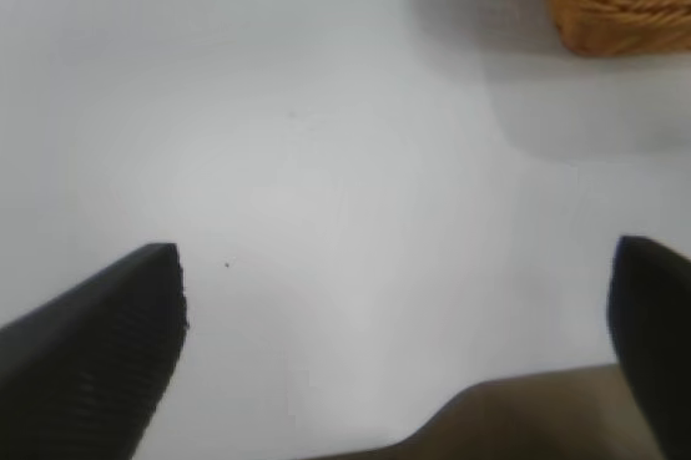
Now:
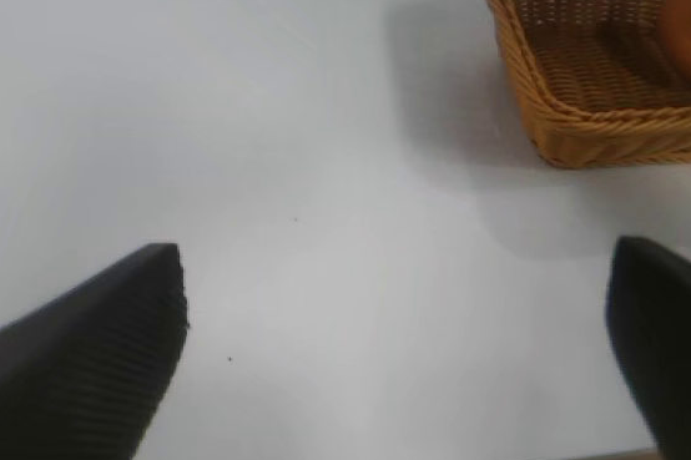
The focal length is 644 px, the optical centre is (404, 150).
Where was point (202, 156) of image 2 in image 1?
[184, 35]
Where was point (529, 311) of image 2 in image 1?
[541, 215]
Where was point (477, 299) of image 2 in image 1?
[485, 202]
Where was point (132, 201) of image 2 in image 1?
[108, 87]
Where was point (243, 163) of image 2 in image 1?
[230, 45]
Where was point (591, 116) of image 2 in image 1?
[631, 5]
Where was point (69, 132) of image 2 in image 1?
[31, 4]
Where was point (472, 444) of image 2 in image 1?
[474, 353]
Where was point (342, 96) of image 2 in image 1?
out of view
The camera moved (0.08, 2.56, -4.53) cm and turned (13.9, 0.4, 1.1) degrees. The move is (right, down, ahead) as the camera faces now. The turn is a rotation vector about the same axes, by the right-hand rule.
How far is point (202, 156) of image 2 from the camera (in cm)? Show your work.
Match in image 1: (184, 35)
Lens distortion: small
With the camera's turn undone = (184, 35) rotated by (-13.9, -0.4, -1.1) degrees = (181, 197)
Parallax in y = 197 - 156 = 41 px
Pixels from centre = 197 - 150 = 47 px
Depth = (focal length · move down - pixels from centre · move ahead) / parallax = (644 · 2.56 - 47 · (-4.53)) / 41 = (1648.64 - (-212.91)) / 41 = 1861.55 / 41 = 45.4 cm
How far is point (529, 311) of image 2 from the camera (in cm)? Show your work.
Match in image 1: (541, 215)
Lens distortion: small
With the camera's turn undone = (541, 215) rotated by (-13.9, -0.4, -1.1) degrees = (547, 377)
Parallax in y = 377 - 311 = 66 px
Pixels from centre = 377 - 150 = 227 px
Depth = (focal length · move down - pixels from centre · move ahead) / parallax = (644 · 2.56 - 227 · (-4.53)) / 66 = (1648.64 - (-1028.31)) / 66 = 2676.95 / 66 = 40.6 cm
